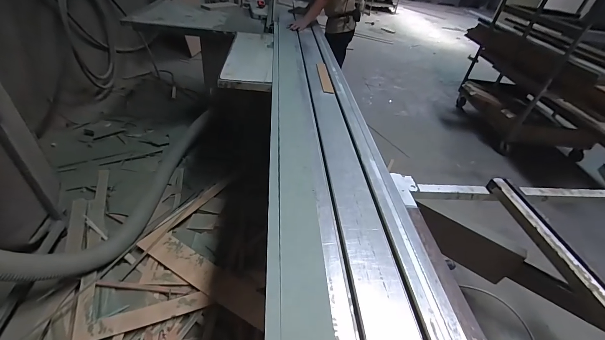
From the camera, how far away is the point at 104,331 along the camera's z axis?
44.31 inches

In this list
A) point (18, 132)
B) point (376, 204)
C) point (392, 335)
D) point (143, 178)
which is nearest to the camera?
point (392, 335)

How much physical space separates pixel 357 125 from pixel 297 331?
31.90 inches

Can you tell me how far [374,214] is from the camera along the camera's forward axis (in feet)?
2.507

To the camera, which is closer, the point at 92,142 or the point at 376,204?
the point at 376,204

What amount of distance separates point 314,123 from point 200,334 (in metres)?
1.050

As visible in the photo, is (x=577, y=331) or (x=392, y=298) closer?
(x=392, y=298)

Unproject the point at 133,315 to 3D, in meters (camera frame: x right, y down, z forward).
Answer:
(-0.736, 0.635, 1.199)

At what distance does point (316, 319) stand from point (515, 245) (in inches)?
51.67

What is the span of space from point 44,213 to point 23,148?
1.219ft

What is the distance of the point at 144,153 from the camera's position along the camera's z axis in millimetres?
2090

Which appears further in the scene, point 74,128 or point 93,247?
point 74,128

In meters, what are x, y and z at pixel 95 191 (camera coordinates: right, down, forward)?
(-1.275, 0.132, 1.699)

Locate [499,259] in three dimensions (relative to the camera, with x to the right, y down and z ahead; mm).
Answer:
(1025, 463, 1433)

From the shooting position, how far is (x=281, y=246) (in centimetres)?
64.7

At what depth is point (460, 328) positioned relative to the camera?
21.69 inches

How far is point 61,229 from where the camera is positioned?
4.639 feet

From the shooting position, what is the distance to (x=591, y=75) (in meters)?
1.973

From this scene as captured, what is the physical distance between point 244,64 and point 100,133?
1525 millimetres

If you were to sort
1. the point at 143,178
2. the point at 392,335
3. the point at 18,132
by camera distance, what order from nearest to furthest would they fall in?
the point at 392,335 → the point at 18,132 → the point at 143,178

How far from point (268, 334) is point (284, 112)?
0.818 m

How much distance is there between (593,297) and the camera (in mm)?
645

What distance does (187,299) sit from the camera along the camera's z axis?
4.250 ft
